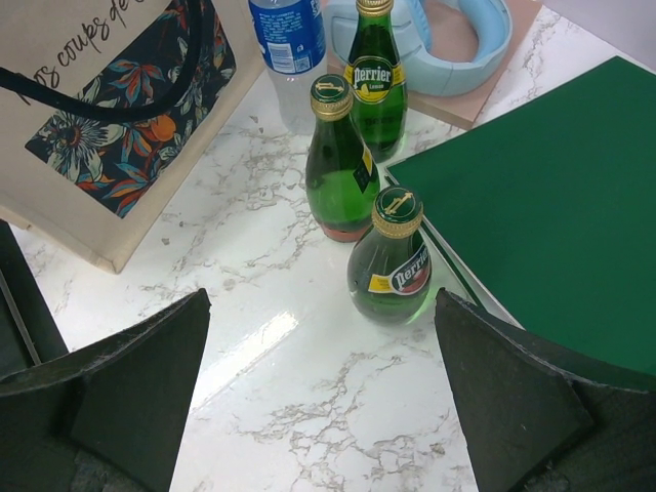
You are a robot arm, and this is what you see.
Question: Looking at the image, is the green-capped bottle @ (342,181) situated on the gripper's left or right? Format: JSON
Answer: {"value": "right"}

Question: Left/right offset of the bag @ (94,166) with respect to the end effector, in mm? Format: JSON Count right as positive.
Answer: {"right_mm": -215}

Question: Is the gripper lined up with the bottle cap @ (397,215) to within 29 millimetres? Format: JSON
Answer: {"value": false}

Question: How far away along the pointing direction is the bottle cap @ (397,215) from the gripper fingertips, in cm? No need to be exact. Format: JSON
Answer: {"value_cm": 7}

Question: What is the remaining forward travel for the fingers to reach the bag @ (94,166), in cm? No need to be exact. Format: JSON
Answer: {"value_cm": 22}

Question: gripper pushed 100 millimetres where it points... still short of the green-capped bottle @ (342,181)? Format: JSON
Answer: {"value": true}

